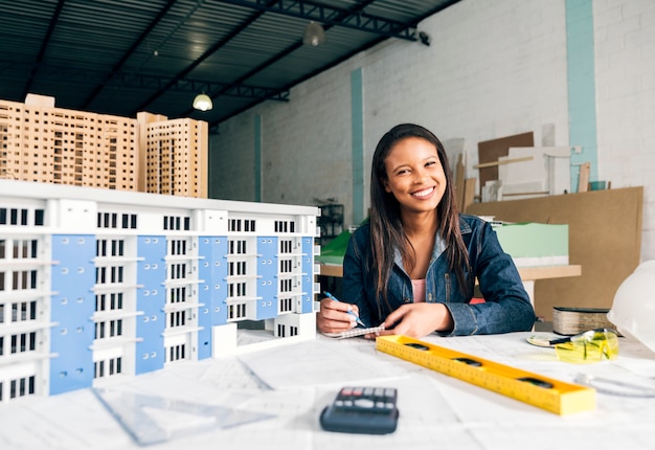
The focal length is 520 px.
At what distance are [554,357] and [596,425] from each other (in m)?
0.43

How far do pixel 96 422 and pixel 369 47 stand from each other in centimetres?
663

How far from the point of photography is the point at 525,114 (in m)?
4.79

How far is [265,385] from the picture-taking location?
3.09 feet

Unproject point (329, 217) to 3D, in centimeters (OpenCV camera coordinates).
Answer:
(2, -11, 747)

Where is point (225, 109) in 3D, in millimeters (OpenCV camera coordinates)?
(-1922, -2178, 9836)

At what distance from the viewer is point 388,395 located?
812 millimetres

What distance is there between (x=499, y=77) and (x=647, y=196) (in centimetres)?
181

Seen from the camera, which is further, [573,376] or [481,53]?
[481,53]

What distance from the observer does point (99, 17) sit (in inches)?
227

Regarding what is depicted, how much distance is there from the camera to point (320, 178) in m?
7.75

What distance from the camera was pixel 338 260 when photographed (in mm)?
3746

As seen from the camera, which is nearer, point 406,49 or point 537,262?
point 537,262

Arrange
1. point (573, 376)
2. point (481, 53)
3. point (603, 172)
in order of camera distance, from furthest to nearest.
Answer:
point (481, 53) → point (603, 172) → point (573, 376)

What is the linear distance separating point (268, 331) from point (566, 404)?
879 millimetres

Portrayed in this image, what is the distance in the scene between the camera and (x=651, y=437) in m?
0.71

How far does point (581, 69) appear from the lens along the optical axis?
4.33 m

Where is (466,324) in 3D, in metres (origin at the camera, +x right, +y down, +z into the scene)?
(0.38, 0.28, 1.44)

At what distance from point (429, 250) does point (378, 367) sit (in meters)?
0.92

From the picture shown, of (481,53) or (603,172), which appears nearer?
(603,172)

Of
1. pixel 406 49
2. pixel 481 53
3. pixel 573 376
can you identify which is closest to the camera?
pixel 573 376

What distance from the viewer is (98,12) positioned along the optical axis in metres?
5.64

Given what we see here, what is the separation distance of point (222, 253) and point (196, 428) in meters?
0.49
